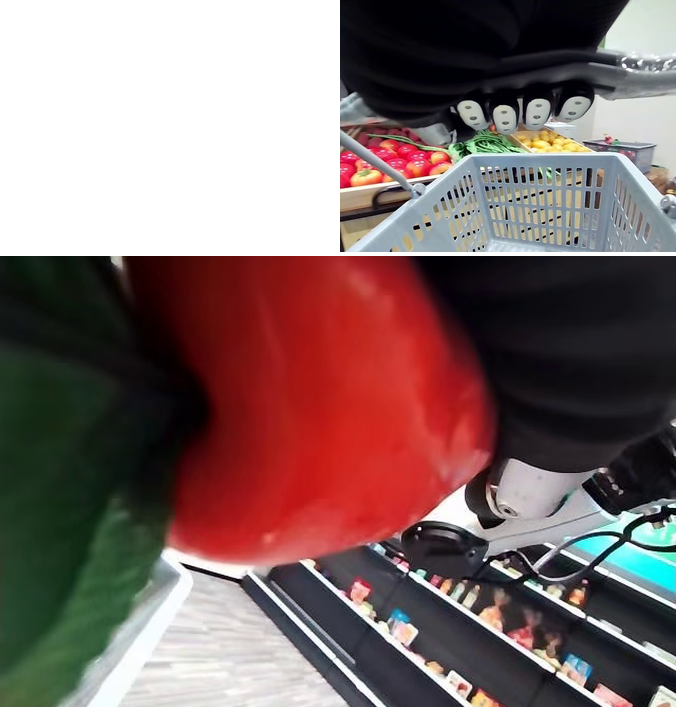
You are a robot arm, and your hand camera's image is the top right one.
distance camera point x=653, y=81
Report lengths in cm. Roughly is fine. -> Close to 8cm.
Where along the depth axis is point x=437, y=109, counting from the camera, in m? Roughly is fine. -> Depth: 0.07m.
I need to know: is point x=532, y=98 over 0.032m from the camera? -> Yes
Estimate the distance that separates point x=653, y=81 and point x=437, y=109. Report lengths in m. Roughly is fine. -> Just about 0.11m.
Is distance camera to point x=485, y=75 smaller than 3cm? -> No
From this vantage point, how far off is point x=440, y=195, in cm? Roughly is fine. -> Estimated at 21cm.
